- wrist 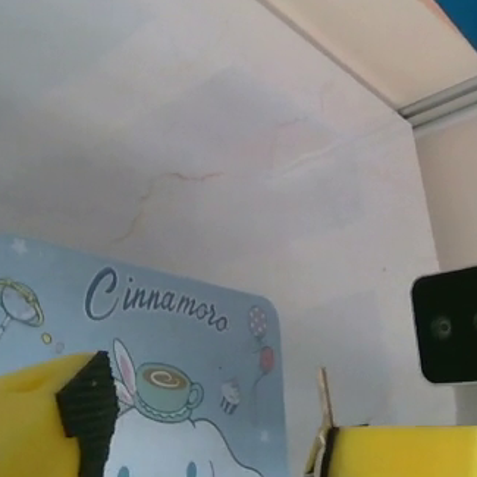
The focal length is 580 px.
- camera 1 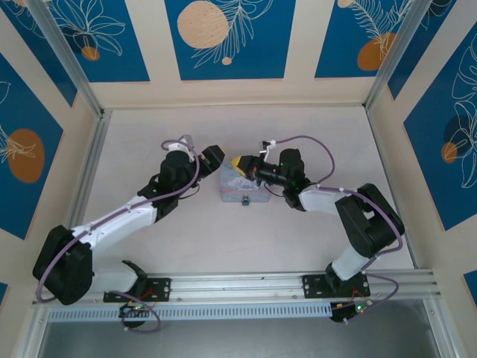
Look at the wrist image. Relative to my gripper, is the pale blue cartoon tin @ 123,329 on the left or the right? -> Left.
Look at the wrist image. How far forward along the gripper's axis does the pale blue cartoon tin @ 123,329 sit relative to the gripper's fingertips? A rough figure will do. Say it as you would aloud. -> Eleven centimetres.
